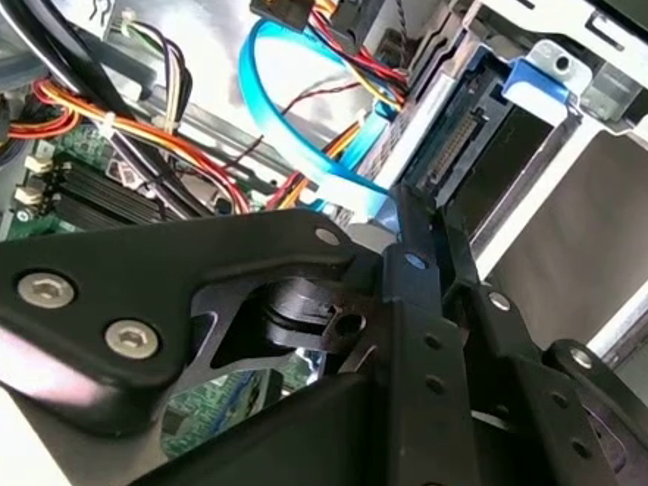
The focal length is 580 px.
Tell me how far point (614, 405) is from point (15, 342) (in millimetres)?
95

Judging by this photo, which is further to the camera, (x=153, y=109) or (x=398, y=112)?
(x=153, y=109)

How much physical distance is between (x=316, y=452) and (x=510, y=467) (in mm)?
30

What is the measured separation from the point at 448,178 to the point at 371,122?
0.07m

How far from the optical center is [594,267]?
222 mm

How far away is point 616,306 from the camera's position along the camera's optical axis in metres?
0.18

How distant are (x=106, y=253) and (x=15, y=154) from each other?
27.1 centimetres

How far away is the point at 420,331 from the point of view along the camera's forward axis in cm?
9.4

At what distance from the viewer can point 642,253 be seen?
0.589ft

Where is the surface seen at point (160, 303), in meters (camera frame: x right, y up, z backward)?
(-0.022, -0.008, -0.082)

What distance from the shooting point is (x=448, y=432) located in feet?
0.24

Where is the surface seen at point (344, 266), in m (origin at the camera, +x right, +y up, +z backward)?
(0.004, -0.005, -0.116)

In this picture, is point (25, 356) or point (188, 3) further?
point (188, 3)

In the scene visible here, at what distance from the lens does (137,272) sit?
0.09 m

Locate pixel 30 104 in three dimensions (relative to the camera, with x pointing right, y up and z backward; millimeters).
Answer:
(-142, 67, -296)

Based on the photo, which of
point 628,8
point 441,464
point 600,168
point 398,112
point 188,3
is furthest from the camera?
point 188,3

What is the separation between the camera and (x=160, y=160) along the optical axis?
0.835 feet

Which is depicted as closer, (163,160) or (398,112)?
(398,112)

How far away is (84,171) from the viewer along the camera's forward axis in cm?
32.1

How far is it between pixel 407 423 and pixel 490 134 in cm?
10.5

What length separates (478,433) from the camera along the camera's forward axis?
87mm

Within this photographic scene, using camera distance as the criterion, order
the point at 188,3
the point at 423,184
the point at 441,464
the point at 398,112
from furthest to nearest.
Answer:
the point at 188,3
the point at 398,112
the point at 423,184
the point at 441,464

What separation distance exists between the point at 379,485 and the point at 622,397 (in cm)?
6.2
